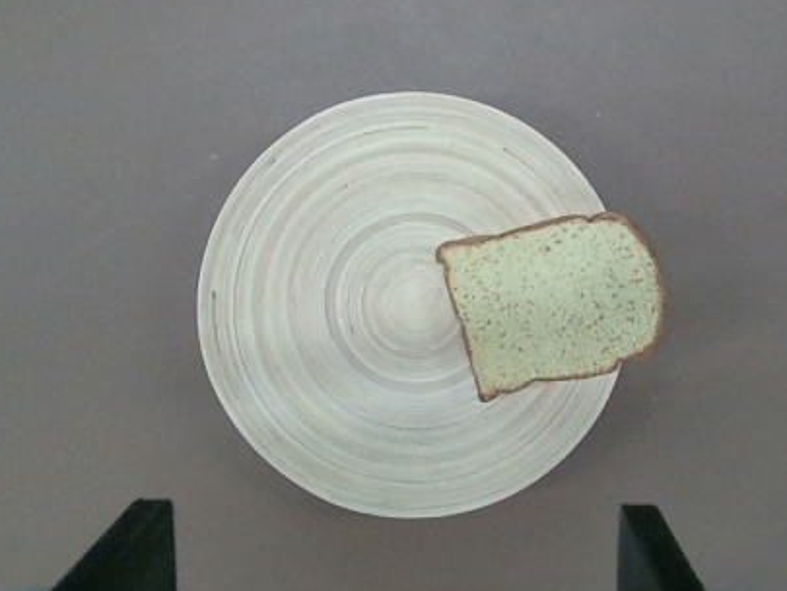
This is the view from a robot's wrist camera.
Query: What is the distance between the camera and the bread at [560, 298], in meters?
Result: Looks like 0.507 m.
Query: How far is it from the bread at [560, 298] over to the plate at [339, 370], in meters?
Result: Around 0.169 m.
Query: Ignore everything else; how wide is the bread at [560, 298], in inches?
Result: Maybe 5.4 in.
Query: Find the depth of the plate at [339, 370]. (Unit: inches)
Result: 21.5 in or so.
